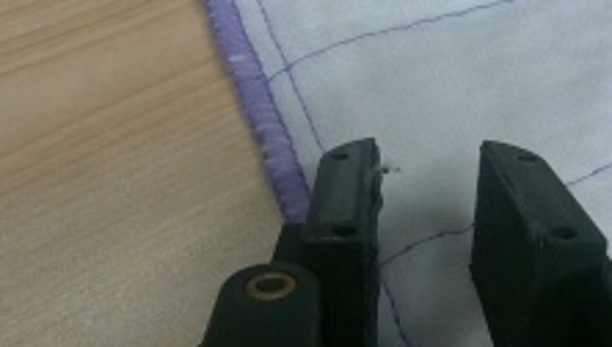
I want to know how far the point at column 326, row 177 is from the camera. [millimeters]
about 89mm
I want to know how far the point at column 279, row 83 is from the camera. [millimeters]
about 128mm
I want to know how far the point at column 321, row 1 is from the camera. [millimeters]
about 137mm
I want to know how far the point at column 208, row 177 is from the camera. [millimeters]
about 120mm
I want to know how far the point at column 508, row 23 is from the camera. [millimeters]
about 132mm
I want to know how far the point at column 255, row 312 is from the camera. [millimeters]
about 67mm
